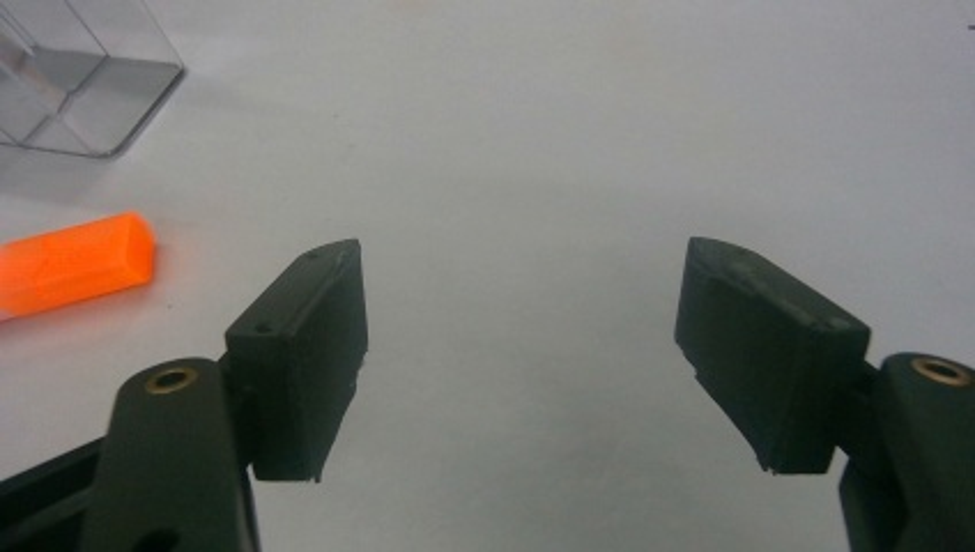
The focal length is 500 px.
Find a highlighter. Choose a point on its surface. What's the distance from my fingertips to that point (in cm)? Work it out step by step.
Where the fingertips would meet: pixel (526, 304), depth: about 11.2 cm
Highlighter: pixel (72, 263), depth: about 14.9 cm
Forward = object depth - fingertip depth = 14.9 - 11.2 = 3.7 cm
Right of the fingertips: about -13.3 cm
Down from the fingertips: about -1.0 cm
Total distance = sqrt(forward^2 + right^2 + down^2) = sqrt(3.7^2 + (-13.3)^2 + (-1.0)^2) = 13.8 cm
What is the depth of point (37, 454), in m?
0.134
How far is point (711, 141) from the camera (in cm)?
17.9
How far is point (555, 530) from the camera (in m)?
0.118
